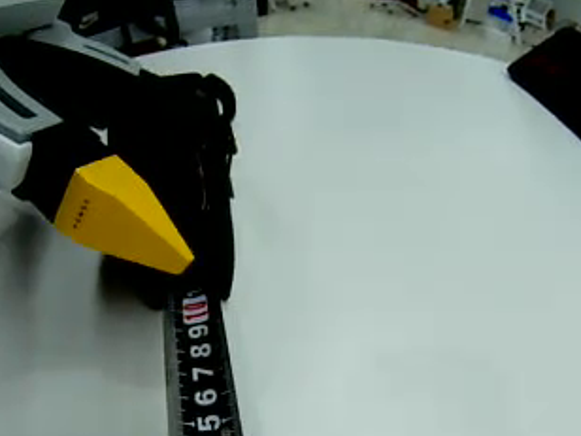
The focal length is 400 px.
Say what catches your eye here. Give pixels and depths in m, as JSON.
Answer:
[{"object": "blade", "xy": [206, 427], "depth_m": 0.111}]

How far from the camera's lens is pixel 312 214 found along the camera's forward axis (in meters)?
0.22

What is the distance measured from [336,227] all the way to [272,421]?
0.11m

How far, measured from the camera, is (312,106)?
12.16 inches

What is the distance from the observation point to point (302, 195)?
228mm

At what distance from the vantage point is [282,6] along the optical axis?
323.1cm

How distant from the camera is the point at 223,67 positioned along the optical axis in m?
0.40

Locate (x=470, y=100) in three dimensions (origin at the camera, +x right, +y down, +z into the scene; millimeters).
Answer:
(176, -125, 358)

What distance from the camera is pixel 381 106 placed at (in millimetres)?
319

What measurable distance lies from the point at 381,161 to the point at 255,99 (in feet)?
0.39

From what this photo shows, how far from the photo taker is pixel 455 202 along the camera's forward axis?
0.773ft

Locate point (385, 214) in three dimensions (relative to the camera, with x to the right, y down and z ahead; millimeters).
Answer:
(53, -4, 221)

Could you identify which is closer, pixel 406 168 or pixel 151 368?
pixel 151 368

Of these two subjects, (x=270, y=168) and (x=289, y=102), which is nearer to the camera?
(x=270, y=168)

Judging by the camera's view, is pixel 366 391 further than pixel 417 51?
No

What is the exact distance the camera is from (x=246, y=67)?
15.34 inches

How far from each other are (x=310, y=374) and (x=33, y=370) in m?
0.12

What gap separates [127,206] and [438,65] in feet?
1.35
